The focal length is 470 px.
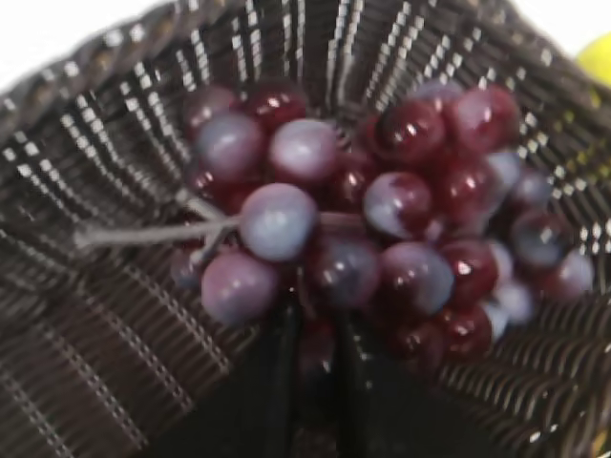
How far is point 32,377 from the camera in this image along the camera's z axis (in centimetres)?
19.9

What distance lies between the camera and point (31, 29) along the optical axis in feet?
0.804

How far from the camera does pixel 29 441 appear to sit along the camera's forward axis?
0.626ft

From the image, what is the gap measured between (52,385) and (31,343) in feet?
0.065

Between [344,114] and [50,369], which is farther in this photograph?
[344,114]

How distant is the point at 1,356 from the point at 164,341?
0.066 m

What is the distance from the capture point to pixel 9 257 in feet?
0.624

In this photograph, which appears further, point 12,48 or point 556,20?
point 556,20

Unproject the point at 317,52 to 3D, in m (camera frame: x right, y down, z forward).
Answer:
(0.005, -0.088, 0.254)

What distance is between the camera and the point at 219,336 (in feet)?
0.692

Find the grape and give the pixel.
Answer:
(382, 211)

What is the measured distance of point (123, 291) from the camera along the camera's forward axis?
0.697 feet

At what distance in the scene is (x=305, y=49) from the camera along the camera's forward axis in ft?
0.813

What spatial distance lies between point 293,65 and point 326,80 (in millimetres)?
24

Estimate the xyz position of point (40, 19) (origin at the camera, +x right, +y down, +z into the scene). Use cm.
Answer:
(-14.0, -10.3, 24.7)

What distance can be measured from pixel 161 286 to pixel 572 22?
32.5 centimetres

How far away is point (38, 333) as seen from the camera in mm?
204

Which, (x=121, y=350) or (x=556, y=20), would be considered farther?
(x=556, y=20)
